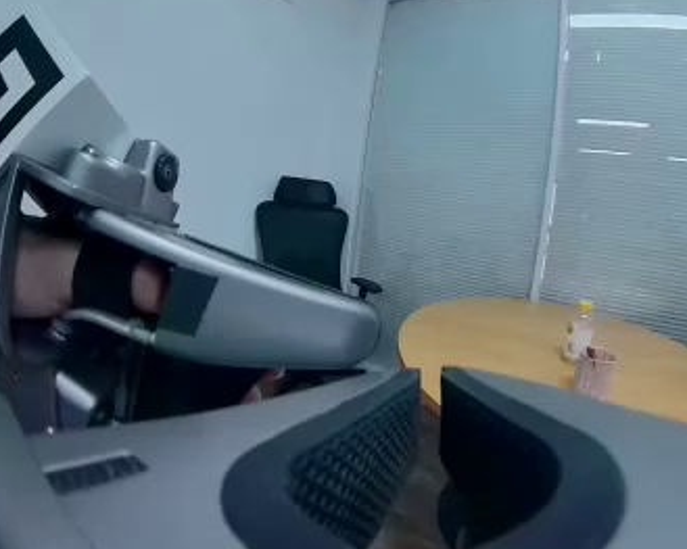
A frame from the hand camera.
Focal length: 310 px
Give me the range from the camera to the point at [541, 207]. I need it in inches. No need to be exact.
Depth: 49 inches.
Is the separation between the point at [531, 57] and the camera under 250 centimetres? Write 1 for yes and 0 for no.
1
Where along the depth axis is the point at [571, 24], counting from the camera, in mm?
About 932 millimetres.
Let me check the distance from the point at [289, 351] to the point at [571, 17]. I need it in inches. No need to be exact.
The distance is about 72 inches.
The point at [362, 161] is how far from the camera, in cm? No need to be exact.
Maybe 190 centimetres.
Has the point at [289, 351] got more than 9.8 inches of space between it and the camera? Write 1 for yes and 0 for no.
0
